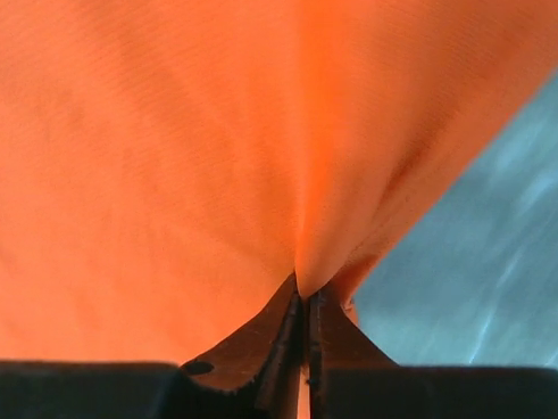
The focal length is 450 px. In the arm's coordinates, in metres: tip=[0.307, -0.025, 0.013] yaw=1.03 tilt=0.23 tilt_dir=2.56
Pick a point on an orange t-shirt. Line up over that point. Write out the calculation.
Orange t-shirt: at (180, 129)
Going straight down, the gripper lands at: (307, 279)
Gap right in the picture ≈ -0.032 m
Gap up in the picture ≈ 0.055 m
Picture right, in the arm's axes = (cos(yaw), sin(yaw)) = (cos(1.03), sin(1.03)) = (0.515, 0.857)
Picture up, in the arm's axes = (-sin(yaw), cos(yaw)) = (-0.857, 0.515)
Move = gap right × picture right + gap up × picture up = -0.032 × (0.515, 0.857) + 0.055 × (-0.857, 0.515) = (-0.064, 0.001) m
Target = tip + move = (0.307, -0.025) + (-0.064, 0.001) = (0.243, -0.024) m
Distance to move = √((-0.064)² + 0.001²) = 0.064 m
Lined up to begin with (within 0.02 m)? 0.064 ≥ 0.02, so no
